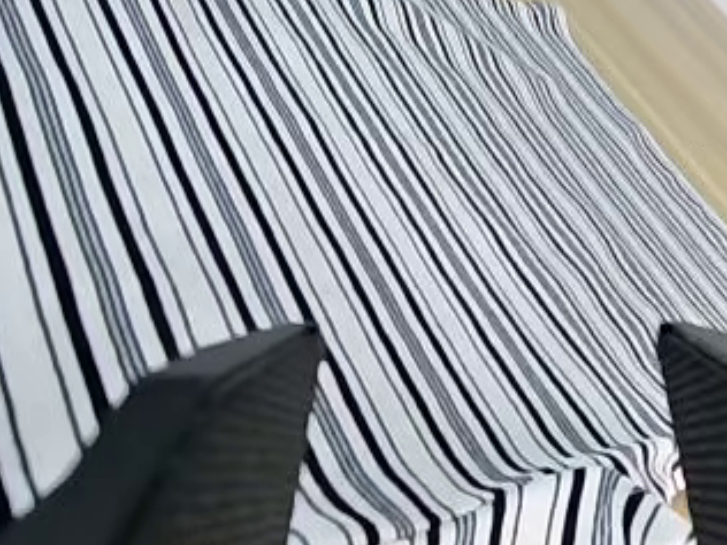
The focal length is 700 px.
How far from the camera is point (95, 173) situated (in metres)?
0.210

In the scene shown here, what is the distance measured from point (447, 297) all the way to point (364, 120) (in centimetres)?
9.6

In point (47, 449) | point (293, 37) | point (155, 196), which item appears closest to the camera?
point (47, 449)

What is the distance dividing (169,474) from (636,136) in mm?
439

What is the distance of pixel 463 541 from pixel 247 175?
138 millimetres

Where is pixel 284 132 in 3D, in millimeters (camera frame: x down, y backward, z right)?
(-54, -272, -30)

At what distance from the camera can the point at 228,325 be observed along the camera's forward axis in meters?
0.198

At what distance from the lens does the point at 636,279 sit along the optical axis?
0.333m

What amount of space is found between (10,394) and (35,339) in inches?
0.60

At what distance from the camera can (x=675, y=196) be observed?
0.411 meters

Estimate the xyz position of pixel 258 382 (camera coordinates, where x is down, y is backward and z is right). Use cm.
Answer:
(1.3, -8.2, -1.2)

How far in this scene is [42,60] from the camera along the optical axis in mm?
229

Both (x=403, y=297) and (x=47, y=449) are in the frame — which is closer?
(x=47, y=449)

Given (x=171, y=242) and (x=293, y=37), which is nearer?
(x=171, y=242)

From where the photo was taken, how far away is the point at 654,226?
1.236ft

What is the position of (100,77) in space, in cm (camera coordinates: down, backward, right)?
(-6.4, -23.8, -8.5)

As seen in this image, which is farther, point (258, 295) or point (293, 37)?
point (293, 37)

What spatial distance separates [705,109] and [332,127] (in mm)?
366

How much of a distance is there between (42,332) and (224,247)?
60mm

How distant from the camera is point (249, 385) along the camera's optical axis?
7.9 centimetres

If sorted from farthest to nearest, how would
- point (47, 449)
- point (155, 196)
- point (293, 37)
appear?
1. point (293, 37)
2. point (155, 196)
3. point (47, 449)

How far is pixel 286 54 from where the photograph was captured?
1.014 ft

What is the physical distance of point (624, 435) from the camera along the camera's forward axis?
9.77 inches
